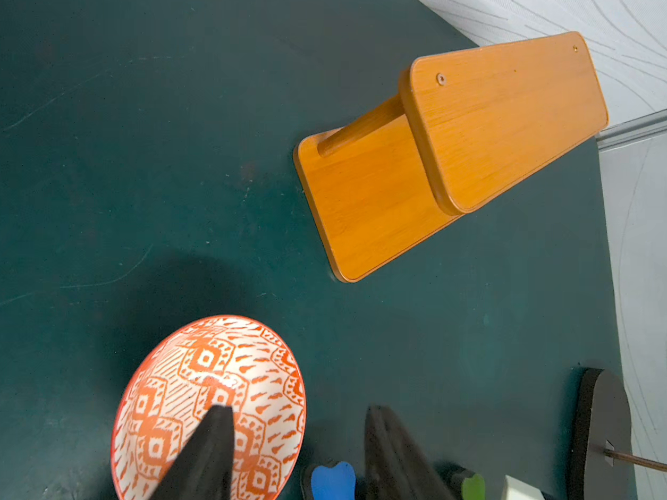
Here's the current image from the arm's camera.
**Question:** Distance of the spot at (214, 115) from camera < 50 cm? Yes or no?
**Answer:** yes

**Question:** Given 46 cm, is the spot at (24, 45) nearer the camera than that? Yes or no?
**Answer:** yes

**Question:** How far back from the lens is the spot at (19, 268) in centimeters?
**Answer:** 20.1 cm

